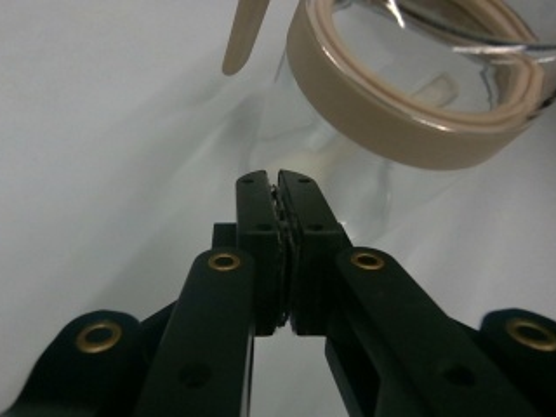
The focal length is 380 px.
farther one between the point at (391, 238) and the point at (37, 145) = the point at (391, 238)
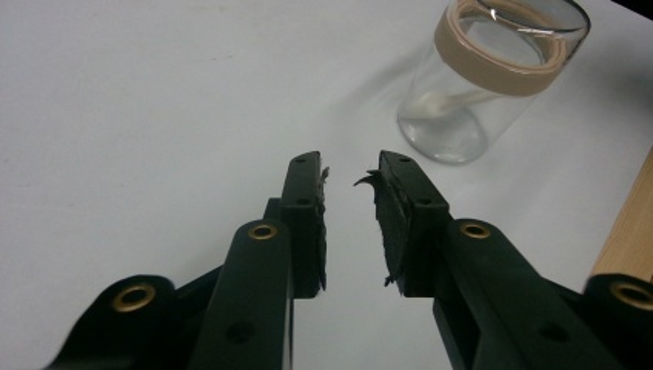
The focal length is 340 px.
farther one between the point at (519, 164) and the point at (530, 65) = the point at (519, 164)
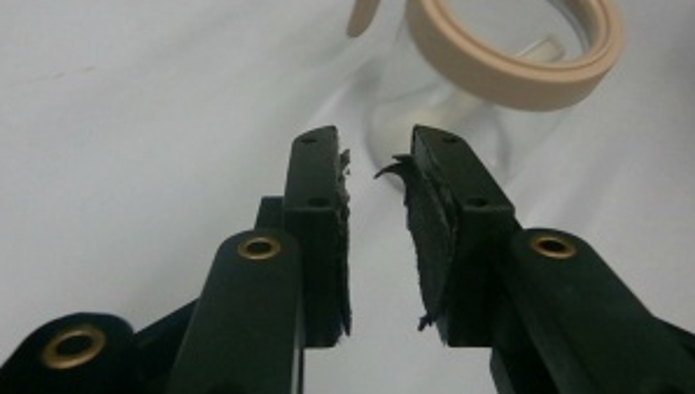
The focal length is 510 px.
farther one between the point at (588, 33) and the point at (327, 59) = the point at (327, 59)
